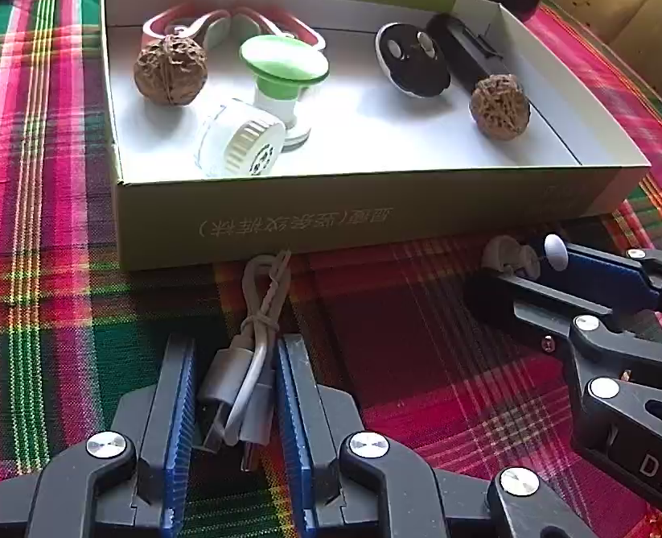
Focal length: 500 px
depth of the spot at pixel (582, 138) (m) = 0.24
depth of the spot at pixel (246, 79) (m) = 0.20
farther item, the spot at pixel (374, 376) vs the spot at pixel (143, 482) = spot at pixel (374, 376)
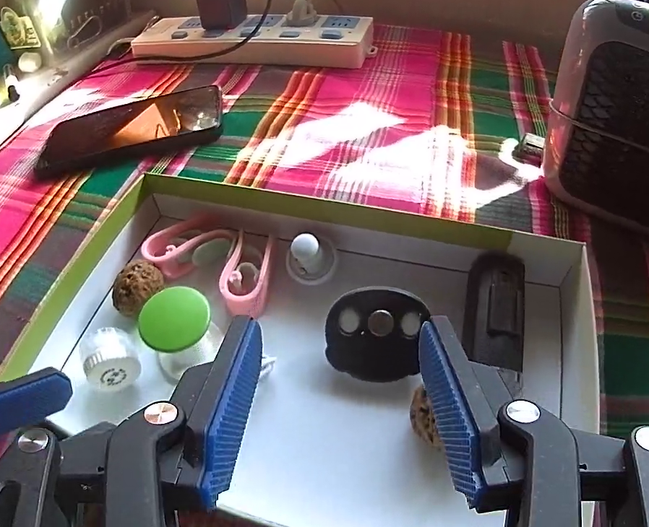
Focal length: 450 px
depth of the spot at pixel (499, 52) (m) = 0.39
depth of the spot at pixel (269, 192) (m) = 0.22
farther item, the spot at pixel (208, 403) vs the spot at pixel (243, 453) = spot at pixel (243, 453)
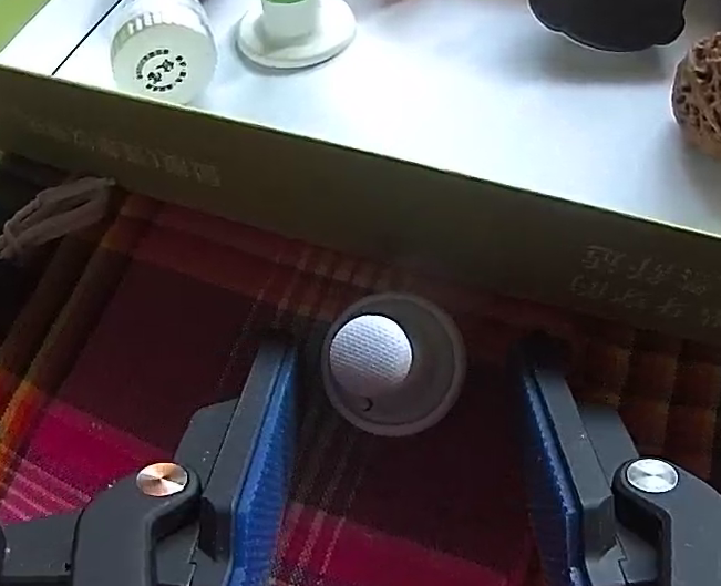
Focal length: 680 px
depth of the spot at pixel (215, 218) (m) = 0.15
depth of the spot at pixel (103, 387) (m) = 0.13
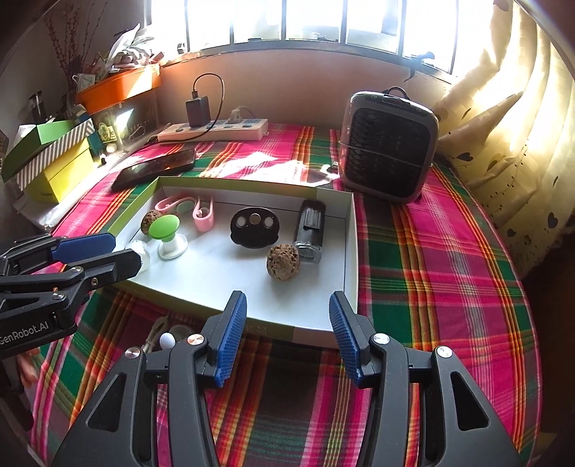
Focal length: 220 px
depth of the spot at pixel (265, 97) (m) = 0.47
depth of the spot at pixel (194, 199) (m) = 0.24
